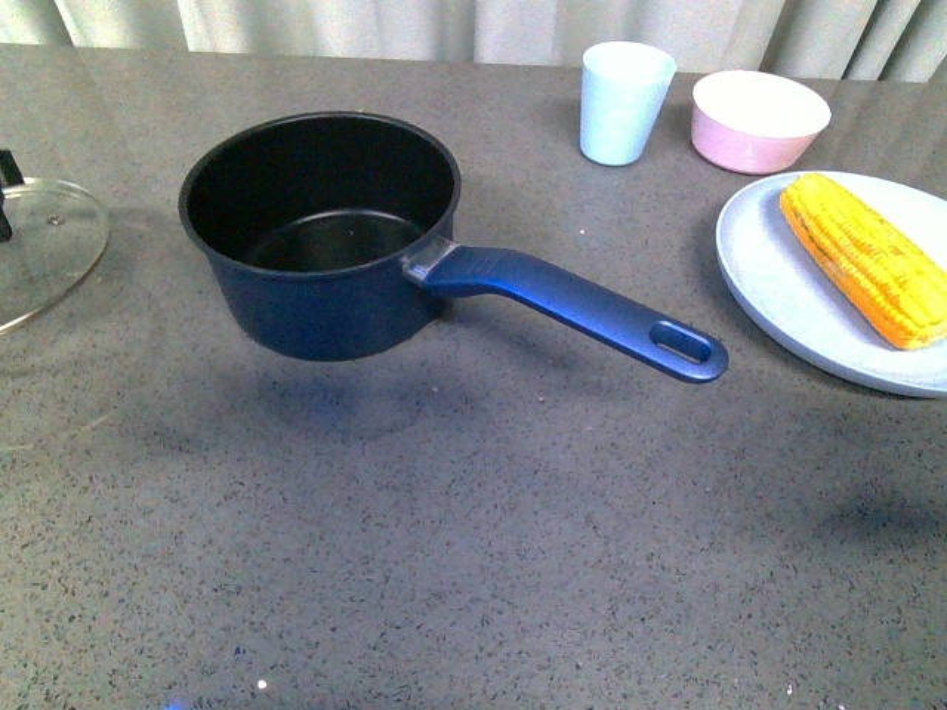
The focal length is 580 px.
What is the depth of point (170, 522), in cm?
31.3
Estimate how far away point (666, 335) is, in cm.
28.1
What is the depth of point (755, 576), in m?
0.302
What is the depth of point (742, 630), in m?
0.283
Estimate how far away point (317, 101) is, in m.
0.615
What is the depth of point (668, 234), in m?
0.481
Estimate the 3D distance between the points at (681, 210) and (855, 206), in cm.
12.7
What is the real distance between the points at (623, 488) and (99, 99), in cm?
65.7
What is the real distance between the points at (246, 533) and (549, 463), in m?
0.171
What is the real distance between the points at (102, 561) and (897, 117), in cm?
81.2
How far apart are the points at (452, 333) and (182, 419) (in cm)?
17.8
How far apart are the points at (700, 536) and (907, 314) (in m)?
0.206
